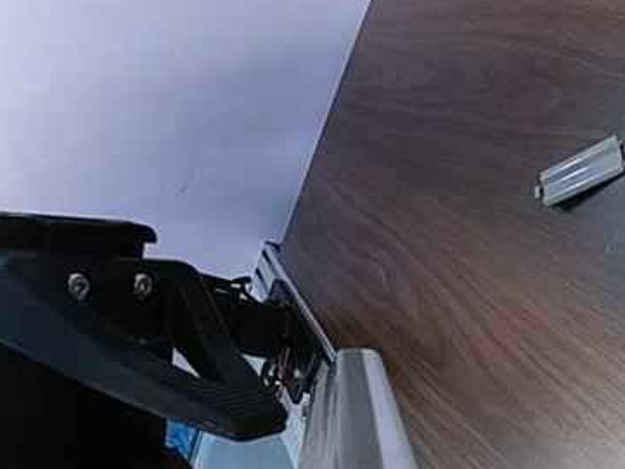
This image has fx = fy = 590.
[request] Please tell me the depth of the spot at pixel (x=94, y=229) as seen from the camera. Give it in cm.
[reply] 17 cm
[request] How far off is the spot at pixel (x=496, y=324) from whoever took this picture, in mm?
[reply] 348 mm
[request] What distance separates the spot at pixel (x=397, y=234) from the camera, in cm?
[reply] 50 cm
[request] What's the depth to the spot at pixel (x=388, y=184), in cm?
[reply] 54 cm
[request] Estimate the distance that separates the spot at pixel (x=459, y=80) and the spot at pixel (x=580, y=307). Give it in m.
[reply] 0.25 m
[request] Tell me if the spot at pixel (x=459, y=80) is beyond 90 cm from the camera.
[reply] no
